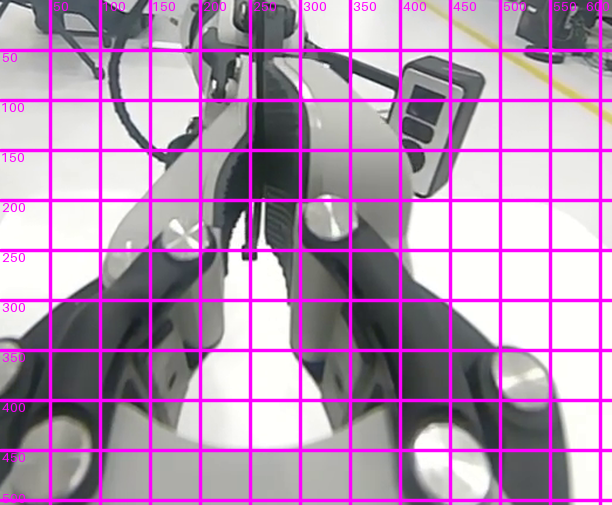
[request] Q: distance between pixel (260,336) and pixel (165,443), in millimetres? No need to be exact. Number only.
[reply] 358
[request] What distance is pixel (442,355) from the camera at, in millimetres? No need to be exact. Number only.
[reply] 76
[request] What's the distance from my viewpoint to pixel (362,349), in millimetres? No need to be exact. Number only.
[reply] 84
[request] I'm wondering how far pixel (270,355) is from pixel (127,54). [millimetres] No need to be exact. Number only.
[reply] 2524
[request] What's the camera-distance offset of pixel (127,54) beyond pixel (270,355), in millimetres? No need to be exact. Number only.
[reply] 2086
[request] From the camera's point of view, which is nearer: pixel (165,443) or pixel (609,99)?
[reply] pixel (165,443)
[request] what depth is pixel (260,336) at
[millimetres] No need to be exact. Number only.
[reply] 425
